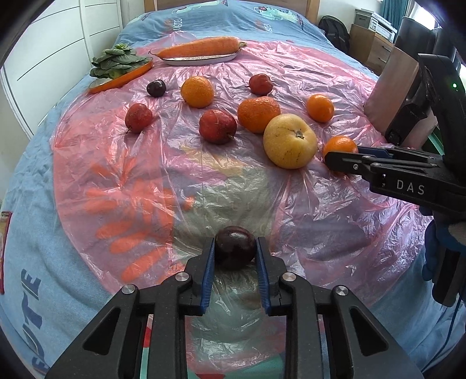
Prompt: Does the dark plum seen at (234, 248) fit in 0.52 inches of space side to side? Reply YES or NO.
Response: NO

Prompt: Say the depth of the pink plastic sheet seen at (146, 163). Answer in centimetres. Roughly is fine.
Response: Depth: 15 centimetres.

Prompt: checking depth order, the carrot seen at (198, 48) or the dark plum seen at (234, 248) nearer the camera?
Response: It looks like the dark plum is nearer.

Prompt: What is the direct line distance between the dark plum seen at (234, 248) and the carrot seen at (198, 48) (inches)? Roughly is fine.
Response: About 16 inches.

